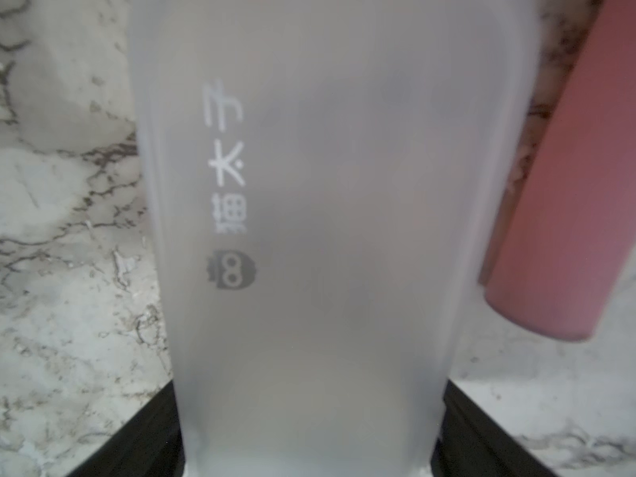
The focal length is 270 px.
**Who is nearer to the camera, pixel (474, 335) or pixel (562, 39)? Tell me briefly.**
That would be pixel (562, 39).

**Who is nearer to the camera, pixel (117, 450) or pixel (107, 315)? Tell me briefly.**
That would be pixel (117, 450).

**Who is nearer to the camera, pixel (563, 293) or pixel (608, 350)? Tell me briefly.**
That would be pixel (563, 293).

**need distance pixel (608, 350) to pixel (107, 315)
Tell me briefly.**
Straight line: 183 mm.

**Need depth of pixel (61, 347) from the camera. Tell me briefly.**
About 91 mm.

**Could you tell me how far apart pixel (563, 293) and pixel (61, 347) really are? Tell me briefly.**
Just about 158 mm.

